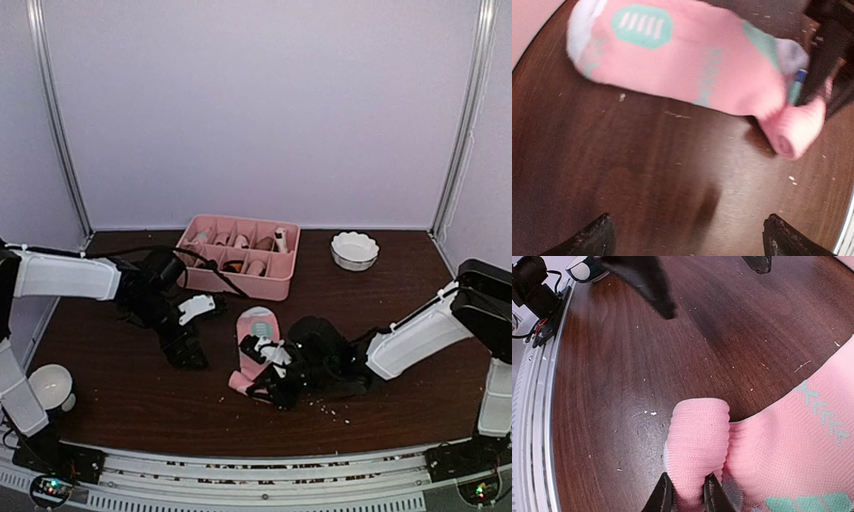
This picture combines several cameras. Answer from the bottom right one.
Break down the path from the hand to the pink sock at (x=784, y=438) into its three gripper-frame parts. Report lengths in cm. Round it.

5 centimetres right, 2 centimetres up and 1 centimetre forward

